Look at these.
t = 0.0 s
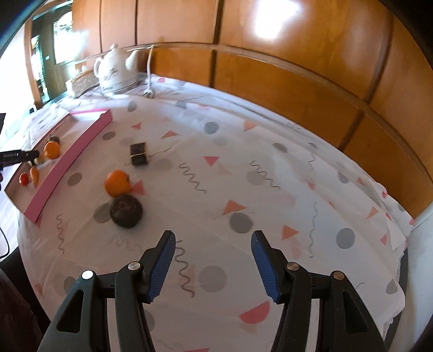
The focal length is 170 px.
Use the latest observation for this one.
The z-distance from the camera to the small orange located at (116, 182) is 18.8 centimetres.
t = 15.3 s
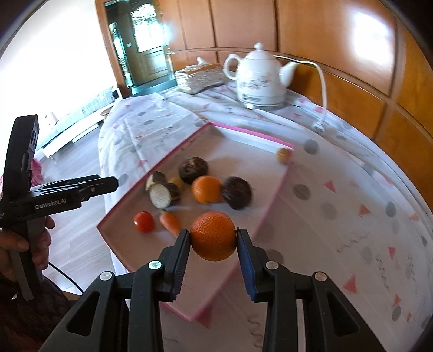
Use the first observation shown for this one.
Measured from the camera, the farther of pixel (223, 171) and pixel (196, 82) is pixel (196, 82).
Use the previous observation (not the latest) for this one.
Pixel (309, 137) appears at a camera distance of 32.9 centimetres.
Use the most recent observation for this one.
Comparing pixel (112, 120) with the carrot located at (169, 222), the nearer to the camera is the carrot located at (169, 222).
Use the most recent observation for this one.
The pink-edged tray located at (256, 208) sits 22.3 centimetres from the camera.
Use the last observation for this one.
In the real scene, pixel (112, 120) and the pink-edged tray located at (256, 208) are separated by 60.7 centimetres, point to point.
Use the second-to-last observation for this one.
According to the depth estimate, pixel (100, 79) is 38.3 centimetres from the camera.
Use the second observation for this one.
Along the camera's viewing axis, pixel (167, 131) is 39.4 centimetres out.
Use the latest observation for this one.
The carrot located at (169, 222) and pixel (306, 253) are 18.0 centimetres apart.
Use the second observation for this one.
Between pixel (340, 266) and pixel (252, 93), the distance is 43.6 centimetres.
